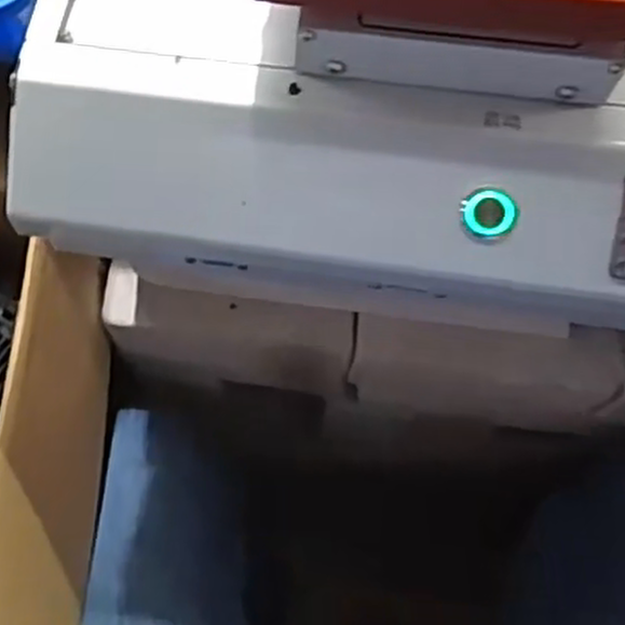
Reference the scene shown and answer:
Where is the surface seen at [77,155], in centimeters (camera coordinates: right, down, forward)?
(-9.9, -6.6, 33.5)

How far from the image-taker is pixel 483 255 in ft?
1.131

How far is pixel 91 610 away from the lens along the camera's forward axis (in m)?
0.644

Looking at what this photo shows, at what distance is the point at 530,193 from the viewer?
1.099ft

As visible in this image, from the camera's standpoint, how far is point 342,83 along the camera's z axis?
0.324m

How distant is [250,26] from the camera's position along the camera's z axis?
0.336m

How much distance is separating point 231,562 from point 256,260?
0.392m

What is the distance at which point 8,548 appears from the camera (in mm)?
500

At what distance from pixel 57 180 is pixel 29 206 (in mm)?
17

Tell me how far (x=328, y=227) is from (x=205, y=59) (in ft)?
0.281

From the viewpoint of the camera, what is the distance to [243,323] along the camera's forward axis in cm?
68.2

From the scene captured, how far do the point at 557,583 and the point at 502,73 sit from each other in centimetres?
49.2

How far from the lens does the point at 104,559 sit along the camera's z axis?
2.166 ft

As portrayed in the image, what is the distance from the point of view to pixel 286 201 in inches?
13.34

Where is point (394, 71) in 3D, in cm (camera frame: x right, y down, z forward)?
(3.2, -9.6, 32.1)

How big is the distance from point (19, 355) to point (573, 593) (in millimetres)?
446

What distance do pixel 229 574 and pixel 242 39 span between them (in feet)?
1.602

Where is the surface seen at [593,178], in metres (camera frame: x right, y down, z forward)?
(0.107, -0.054, 0.331)
